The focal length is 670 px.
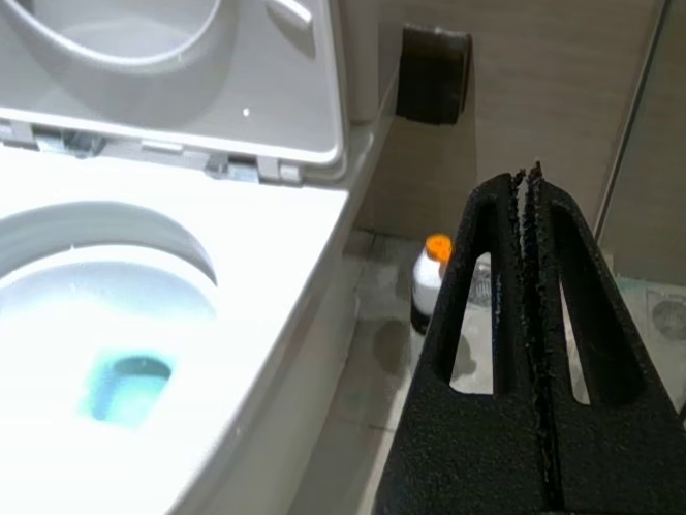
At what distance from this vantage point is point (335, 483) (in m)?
0.886

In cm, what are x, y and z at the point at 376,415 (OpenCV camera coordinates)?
(5.0, 21.7, 94.3)

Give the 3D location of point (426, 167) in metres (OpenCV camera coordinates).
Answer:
(0.130, -0.141, 1.016)

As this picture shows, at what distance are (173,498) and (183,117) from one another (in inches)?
13.36

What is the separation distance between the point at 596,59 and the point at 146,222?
0.567 metres

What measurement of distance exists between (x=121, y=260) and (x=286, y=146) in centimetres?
21.4

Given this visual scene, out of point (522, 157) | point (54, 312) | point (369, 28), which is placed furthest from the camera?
point (522, 157)

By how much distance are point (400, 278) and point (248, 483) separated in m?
0.473

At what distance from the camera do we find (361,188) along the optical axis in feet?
2.274

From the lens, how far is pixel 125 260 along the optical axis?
715mm

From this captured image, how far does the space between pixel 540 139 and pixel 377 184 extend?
0.916ft

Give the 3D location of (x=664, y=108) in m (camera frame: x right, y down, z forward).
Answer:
(0.406, -0.190, 0.785)

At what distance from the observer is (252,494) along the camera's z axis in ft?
2.393

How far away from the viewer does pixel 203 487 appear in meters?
0.504

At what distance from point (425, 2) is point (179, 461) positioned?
0.604m

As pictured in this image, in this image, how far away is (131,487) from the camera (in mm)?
487

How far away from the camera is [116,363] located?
2.506 feet

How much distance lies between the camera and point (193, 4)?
59.1 cm

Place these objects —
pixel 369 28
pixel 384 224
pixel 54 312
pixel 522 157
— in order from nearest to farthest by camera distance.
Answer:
pixel 369 28 → pixel 54 312 → pixel 522 157 → pixel 384 224

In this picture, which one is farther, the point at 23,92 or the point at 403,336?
the point at 403,336

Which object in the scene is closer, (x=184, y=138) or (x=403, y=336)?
(x=184, y=138)

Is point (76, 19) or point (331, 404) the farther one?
point (331, 404)

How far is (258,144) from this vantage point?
64.3 centimetres
